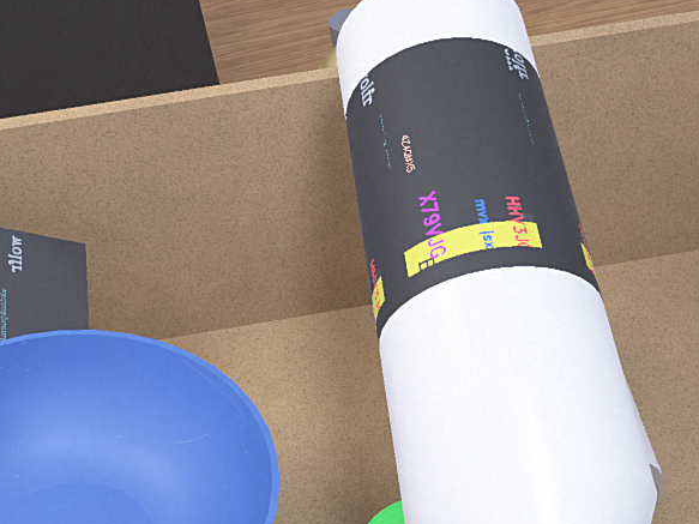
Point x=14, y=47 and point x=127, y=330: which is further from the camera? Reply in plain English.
Point x=14, y=47.

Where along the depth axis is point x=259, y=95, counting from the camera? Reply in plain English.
It's about 23.2 inches away.

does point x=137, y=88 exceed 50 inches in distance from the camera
Yes

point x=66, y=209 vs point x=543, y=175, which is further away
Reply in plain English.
Point x=66, y=209 is deeper.

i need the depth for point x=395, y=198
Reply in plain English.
About 16.8 inches.

